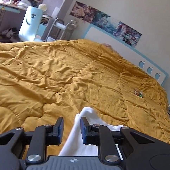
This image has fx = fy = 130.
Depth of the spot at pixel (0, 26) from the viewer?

Approx. 2064 millimeters.

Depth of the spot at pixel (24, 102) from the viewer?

Approx. 323 millimeters.

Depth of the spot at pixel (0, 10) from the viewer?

Approx. 1835 millimeters.

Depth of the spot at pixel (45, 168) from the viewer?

Approx. 51 millimeters.

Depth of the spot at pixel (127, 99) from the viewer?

Approx. 928 millimeters.

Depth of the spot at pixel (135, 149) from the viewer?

Approx. 66 millimeters.

